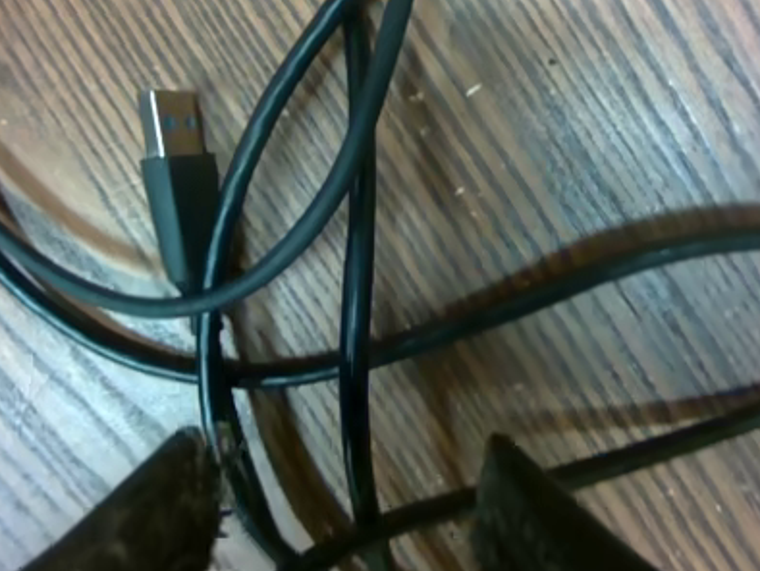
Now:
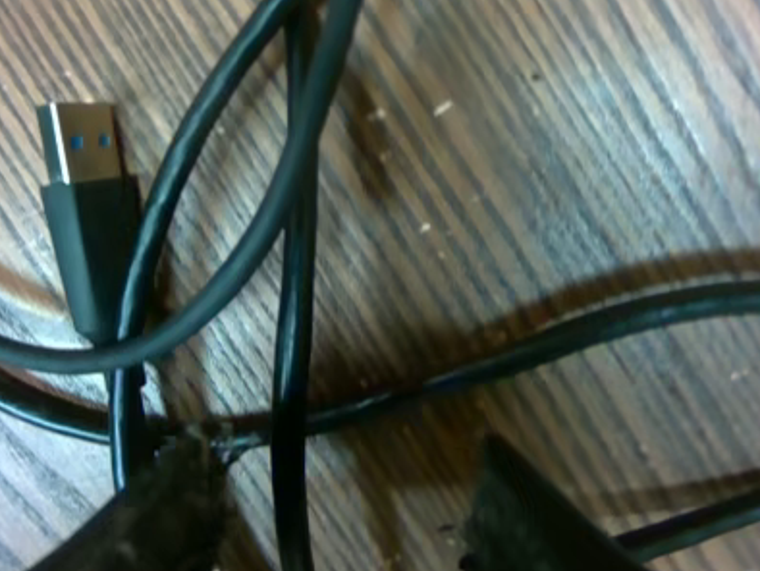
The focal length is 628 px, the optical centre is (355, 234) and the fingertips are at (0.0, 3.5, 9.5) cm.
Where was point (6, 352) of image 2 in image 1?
[109, 299]
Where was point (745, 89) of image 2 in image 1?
[729, 68]
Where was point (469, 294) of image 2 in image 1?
[498, 246]
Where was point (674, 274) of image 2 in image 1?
[672, 226]
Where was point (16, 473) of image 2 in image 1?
[108, 411]
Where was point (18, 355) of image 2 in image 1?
[119, 302]
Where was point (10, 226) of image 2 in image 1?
[105, 198]
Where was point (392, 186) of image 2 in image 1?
[431, 156]
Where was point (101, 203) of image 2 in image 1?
[188, 175]
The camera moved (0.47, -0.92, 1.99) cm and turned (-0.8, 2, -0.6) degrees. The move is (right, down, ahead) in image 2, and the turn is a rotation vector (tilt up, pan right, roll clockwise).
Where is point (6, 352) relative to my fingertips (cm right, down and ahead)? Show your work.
Match in image 1: (109, 299)
Lens distortion: small
Without the rotation = (109, 299) rotated by (0.8, -2, 0.6) degrees = (83, 288)
Parallax in x = 83 - 6 = 77 px
Pixels from centre = 83 - 355 = -272 px
Depth = (focal length * move right - pixels from centre * move ahead) / parallax = (628 * 0.47 - (-272) * 1.99) / 77 = (295.16 - (-541.28)) / 77 = 836.44 / 77 = 10.9 cm
Right of the camera = (x - centre x) * depth / focal length = (6 - 355) * 10.9 / 628 = -6.1 cm
Down from the camera = (y - centre y) * depth / focal length = (352 - 234) * 10.9 / 628 = 2.0 cm
From the fingertips = (right, down, depth) - fingertips = (-6.1, 2.0, 10.9) - (0.0, 3.5, 9.5) = (-6.1, -1.5, 1.4) cm
Would the fingertips close on that exact spot? no
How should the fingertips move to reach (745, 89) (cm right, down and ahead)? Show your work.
Match in image 1: (729, 68)
Lens distortion: small
Without the rotation = (729, 68) rotated by (0.8, -2, 0.6) degrees = (703, 66)
Parallax in x = 703 - 745 = -42 px
Pixels from centre = 703 - 355 = 348 px
Depth = (focal length * move right - pixels from centre * move ahead) / parallax = (628 * 0.47 - 348 * 1.99) / (-42) = (295.16 - 692.52) / (-42) = -397.36 / (-42) = 9.5 cm
Right of the camera = (x - centre x) * depth / focal length = (745 - 355) * 9.5 / 628 = 5.9 cm
Down from the camera = (y - centre y) * depth / focal length = (89 - 234) * 9.5 / 628 = -2.2 cm
From the fingertips = (right, down, depth) - fingertips = (5.9, -2.2, 9.5) - (0.0, 3.5, 9.5) = (5.9, -5.7, 0.0) cm
Would the fingertips close on that exact spot? no
